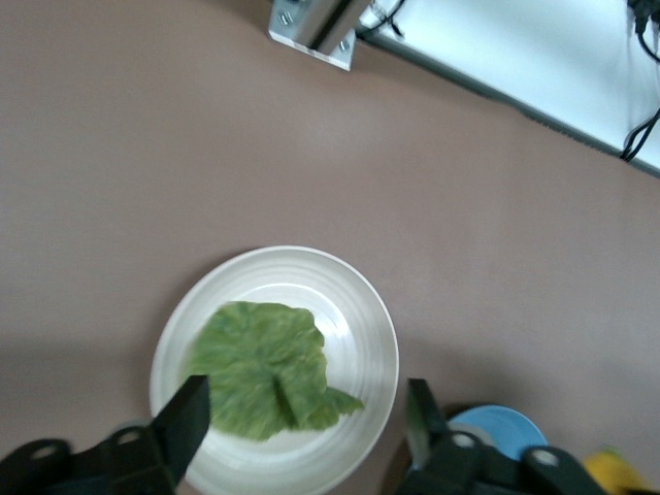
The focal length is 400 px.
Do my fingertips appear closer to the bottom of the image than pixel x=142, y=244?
Yes.
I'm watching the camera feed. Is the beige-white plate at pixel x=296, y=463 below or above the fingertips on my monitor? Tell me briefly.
In the photo, the beige-white plate at pixel x=296, y=463 is below the fingertips.
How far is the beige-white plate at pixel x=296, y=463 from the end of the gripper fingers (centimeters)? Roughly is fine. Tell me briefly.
From the fingertips, the distance to the beige-white plate at pixel x=296, y=463 comes to 19 cm.
